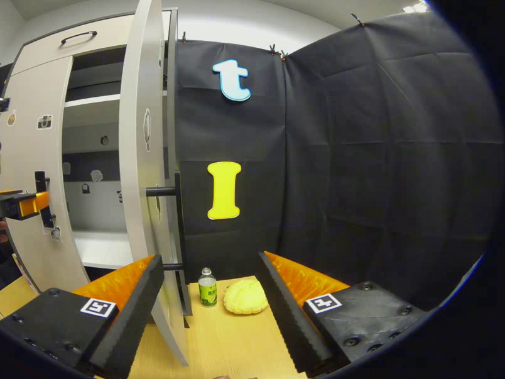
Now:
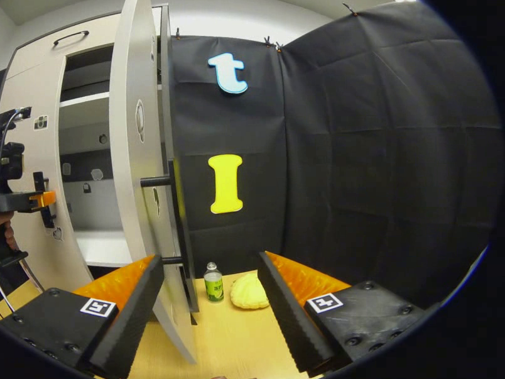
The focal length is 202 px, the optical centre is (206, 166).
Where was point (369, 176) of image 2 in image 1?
[366, 188]
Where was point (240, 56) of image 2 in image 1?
[244, 64]
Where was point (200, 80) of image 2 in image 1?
[204, 86]
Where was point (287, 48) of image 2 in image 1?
[292, 57]
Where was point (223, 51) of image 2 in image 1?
[228, 57]
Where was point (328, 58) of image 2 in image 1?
[331, 69]
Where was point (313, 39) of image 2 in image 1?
[318, 49]
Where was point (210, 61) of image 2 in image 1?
[215, 67]
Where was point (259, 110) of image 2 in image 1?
[261, 119]
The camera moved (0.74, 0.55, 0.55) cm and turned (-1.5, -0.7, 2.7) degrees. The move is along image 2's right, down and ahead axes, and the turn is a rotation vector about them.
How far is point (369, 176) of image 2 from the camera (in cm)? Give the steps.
Match in image 1: (366, 188)
Lens distortion: too large to triangulate
Depth by eye ≈ 59.1 cm
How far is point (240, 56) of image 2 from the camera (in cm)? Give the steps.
Match in image 1: (244, 64)
Lens distortion: too large to triangulate
Depth by eye ≈ 90.2 cm
